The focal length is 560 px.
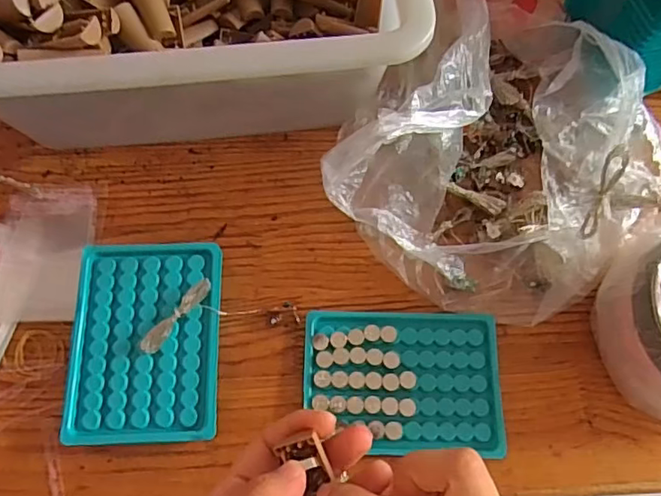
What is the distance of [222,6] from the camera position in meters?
0.383

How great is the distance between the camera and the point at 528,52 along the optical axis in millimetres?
440

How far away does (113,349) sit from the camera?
1.215ft

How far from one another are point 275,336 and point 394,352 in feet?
0.275

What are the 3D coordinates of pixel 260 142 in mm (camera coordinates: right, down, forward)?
(-56, -84, 442)

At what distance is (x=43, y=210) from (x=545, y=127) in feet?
1.257

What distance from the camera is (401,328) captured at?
0.391m

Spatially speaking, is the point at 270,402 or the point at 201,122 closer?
the point at 270,402

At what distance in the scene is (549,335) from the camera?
39.3 centimetres

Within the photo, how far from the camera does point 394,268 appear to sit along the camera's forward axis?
391 mm

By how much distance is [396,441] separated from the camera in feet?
1.191

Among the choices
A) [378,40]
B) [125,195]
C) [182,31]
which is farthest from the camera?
[125,195]

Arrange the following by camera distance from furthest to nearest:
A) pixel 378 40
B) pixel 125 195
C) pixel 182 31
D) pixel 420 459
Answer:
pixel 125 195 → pixel 182 31 → pixel 378 40 → pixel 420 459

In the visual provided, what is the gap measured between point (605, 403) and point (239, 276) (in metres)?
0.268

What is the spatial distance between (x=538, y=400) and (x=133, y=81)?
0.330 meters

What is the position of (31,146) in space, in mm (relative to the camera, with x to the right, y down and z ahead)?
(-234, -79, 435)

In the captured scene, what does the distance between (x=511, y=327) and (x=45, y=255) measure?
0.337 meters

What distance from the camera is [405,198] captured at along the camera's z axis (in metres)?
0.379

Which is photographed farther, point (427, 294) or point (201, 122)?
point (201, 122)

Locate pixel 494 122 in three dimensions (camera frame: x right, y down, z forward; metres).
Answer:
(0.128, -0.098, 0.435)

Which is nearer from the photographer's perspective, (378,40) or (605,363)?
(378,40)

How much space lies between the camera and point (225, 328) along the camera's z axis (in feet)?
1.280

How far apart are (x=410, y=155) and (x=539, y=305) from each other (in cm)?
14.2
